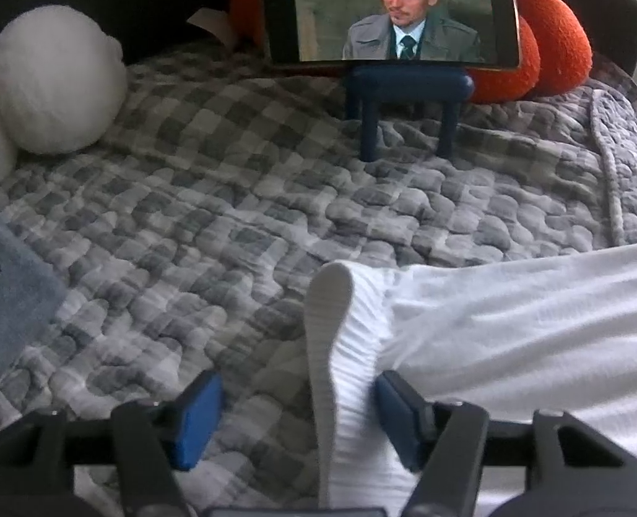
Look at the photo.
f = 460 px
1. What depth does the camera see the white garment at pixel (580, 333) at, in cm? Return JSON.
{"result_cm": 16.5}
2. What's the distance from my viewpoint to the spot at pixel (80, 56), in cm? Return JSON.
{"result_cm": 25.5}
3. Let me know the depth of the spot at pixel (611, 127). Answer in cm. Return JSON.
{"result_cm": 33.5}
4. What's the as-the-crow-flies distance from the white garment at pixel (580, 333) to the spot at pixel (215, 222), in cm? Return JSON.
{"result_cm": 18.0}
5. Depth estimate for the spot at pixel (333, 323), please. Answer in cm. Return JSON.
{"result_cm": 16.9}
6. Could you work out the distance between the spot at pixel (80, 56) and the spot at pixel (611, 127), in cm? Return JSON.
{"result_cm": 42.0}
